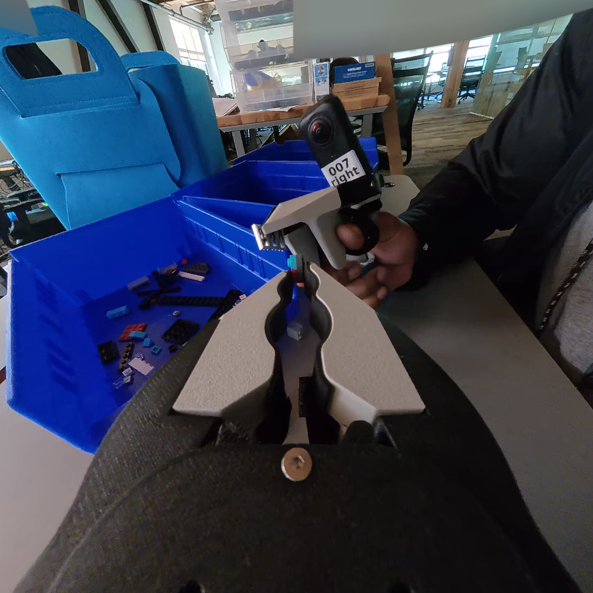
[INFO] depth reading for point (x=249, y=243): 11.1in
[INFO] range point (x=249, y=243) to point (x=237, y=284): 3.7in
[INFO] range to point (x=237, y=284): 14.1in
[INFO] depth gap point (x=95, y=347) vs point (x=552, y=221): 2.1in
